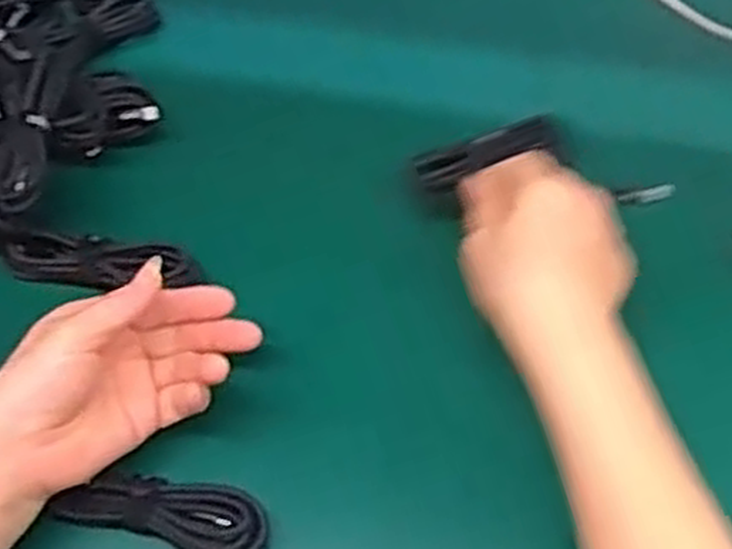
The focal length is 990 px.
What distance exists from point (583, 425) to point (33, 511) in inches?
10.06

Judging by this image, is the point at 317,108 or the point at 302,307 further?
the point at 317,108

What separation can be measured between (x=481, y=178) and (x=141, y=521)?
0.806 ft

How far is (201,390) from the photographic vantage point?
0.476m

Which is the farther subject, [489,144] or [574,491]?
[489,144]

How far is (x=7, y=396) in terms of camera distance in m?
0.441

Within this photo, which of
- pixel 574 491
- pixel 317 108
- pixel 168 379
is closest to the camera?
pixel 574 491

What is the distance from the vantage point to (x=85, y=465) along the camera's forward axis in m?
0.460

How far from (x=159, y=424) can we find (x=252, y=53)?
289mm

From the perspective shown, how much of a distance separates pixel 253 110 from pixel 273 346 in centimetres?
17.4

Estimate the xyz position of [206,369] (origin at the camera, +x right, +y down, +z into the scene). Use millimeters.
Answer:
(-77, 46, 475)

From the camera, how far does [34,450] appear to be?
445mm

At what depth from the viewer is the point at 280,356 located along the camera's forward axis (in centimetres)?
54.2

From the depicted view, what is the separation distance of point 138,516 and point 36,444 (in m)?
0.064

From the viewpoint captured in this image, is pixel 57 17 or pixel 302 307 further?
pixel 57 17

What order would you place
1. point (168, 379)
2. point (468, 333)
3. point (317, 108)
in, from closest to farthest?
point (168, 379) → point (468, 333) → point (317, 108)

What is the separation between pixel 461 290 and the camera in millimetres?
561

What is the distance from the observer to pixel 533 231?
46.5cm

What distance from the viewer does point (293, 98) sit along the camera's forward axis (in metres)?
0.640

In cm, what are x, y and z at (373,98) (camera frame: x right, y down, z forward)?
(0.4, -11.2, 63.5)

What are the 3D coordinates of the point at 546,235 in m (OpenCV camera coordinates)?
(0.083, -0.018, 0.462)

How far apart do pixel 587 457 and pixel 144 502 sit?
210 mm

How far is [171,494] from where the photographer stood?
476 millimetres
